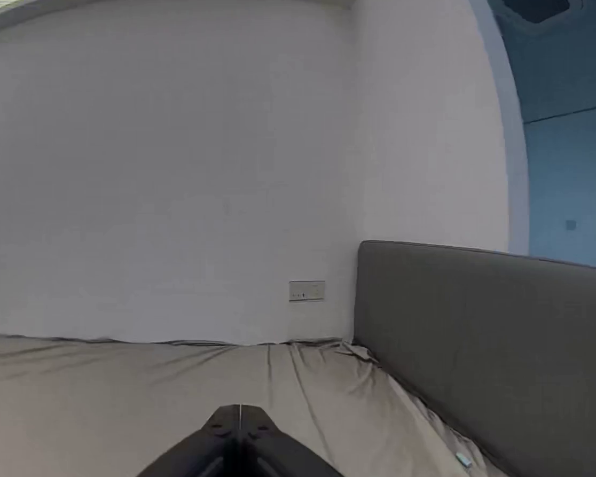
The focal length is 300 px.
Which one is more distant from the lens: pixel column 416, row 282 or pixel column 243, row 24?
pixel column 243, row 24
Looking at this photo, what's the depth of pixel column 307, row 236 in millimetres?
1423 millimetres
Tell me how far into the scene pixel column 102, row 379 sits, measured from the camera. Answer in millimetres.
821 millimetres
Say the depth of pixel column 53, row 70. Answer in millimetres.
1054 millimetres
Estimate the real-world distance between pixel column 416, row 282 and pixel column 53, row 70. Answer in millimetres.
1903 millimetres
distance from camera to pixel column 327, row 311 in millimetres?
1460 millimetres
Find the distance between pixel column 93, row 68 and the camera. Answer in millimetres.
1121 millimetres
